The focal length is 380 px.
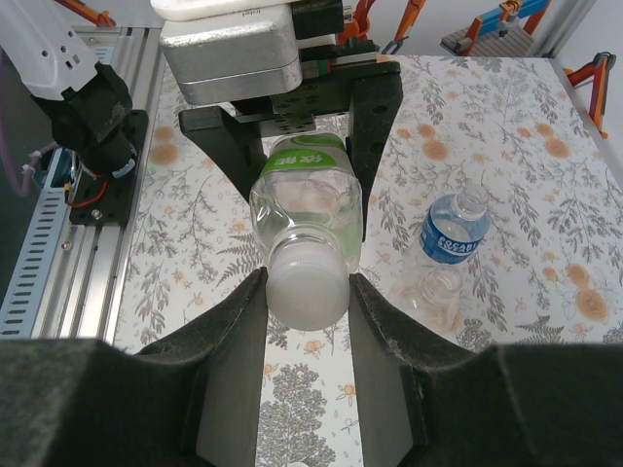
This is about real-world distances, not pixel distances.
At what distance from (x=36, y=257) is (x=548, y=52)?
0.952 metres

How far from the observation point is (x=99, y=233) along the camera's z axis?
1.589 feet

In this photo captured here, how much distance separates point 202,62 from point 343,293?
91 mm

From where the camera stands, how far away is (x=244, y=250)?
0.484m

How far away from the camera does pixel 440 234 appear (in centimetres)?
38.2

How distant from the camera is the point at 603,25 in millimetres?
661

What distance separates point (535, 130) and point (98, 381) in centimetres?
72.9

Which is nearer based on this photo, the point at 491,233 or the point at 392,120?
the point at 392,120

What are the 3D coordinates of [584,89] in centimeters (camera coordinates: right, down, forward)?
(49.9, -26.2, 69.7)

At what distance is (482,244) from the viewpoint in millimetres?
512

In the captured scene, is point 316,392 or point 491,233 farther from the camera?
point 491,233

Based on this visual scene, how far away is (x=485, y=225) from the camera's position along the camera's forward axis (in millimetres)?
376

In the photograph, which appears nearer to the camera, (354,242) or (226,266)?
(354,242)

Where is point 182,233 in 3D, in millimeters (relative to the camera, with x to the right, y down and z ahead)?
(-168, 3, 490)

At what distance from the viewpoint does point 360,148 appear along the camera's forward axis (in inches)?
8.04

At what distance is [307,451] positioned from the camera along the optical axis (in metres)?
0.379

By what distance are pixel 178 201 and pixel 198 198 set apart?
0.084ft
